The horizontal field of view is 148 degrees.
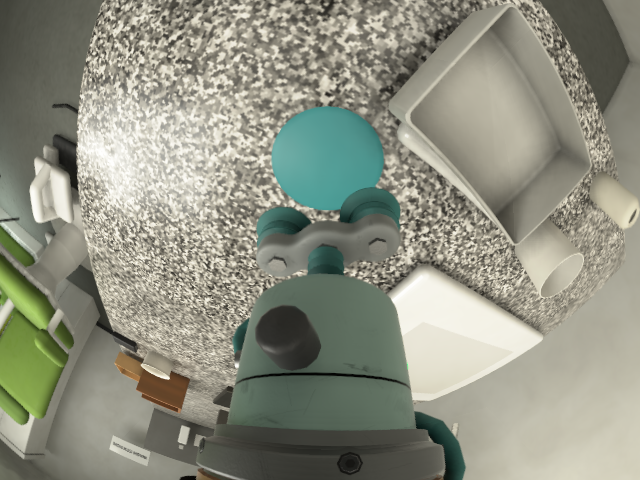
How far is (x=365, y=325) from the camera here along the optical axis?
57 mm

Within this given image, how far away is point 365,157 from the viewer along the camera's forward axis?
0.744ft

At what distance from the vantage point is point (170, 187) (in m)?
0.259

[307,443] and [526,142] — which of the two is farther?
[526,142]

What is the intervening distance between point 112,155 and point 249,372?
0.337 meters

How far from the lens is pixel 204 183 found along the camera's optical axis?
256mm

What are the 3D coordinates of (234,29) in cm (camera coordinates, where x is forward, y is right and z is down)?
(15.5, -7.7, -18.8)

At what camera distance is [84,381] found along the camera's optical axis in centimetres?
196.6

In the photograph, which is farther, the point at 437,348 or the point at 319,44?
the point at 437,348

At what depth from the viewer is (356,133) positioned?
0.697 ft

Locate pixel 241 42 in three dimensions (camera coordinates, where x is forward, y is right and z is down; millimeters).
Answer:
(164, -70, -177)

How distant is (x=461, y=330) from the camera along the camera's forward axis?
38.6 centimetres

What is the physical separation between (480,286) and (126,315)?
785 mm

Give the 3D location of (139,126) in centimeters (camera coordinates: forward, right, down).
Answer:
(20.8, -20.6, -12.9)

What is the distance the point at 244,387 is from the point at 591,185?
1.605 feet

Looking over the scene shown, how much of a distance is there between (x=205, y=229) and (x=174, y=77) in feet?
0.622

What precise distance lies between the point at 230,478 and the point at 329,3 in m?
0.269

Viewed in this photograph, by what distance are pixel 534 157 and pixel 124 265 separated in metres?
0.629

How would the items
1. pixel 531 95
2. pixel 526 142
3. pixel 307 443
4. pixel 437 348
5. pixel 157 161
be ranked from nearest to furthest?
pixel 307 443
pixel 531 95
pixel 526 142
pixel 157 161
pixel 437 348

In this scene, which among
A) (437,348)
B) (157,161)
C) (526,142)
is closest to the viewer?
(526,142)

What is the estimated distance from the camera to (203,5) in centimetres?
13.5

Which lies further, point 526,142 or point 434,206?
point 434,206

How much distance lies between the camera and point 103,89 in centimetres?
17.2
